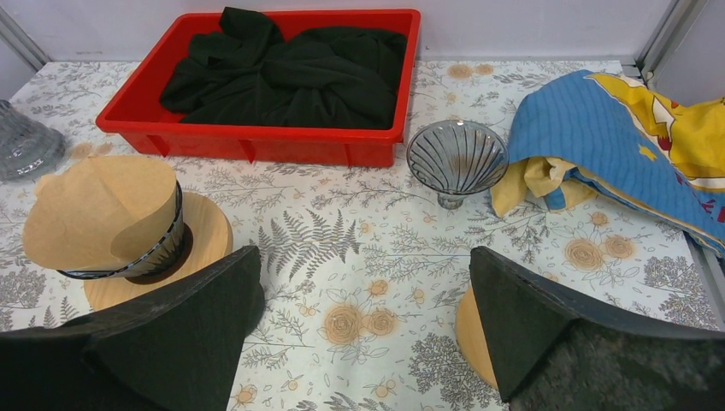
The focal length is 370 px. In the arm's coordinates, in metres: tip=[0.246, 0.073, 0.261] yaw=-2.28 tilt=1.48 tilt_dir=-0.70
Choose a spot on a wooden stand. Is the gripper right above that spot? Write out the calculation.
Wooden stand: at (208, 232)
Going straight down, the gripper lands at: (396, 377)
Error right in the picture ≈ -0.146 m
Error up in the picture ≈ 0.088 m
Picture right, in the arm's axes = (cos(yaw), sin(yaw)) = (cos(-2.28), sin(-2.28)) = (-0.651, -0.759)
Picture up, in the arm's axes = (-sin(yaw), cos(yaw)) = (0.759, -0.651)
Move = error right × picture right + error up × picture up = -0.146 × (-0.651, -0.759) + 0.088 × (0.759, -0.651) = (0.162, 0.054) m
Target = tip + move = (0.246, 0.073) + (0.162, 0.054) = (0.408, 0.127) m
Length of the move = √(0.162² + 0.054²) = 0.171 m
Lined up (within 0.02 m)? 0.171 ≥ 0.02, so no
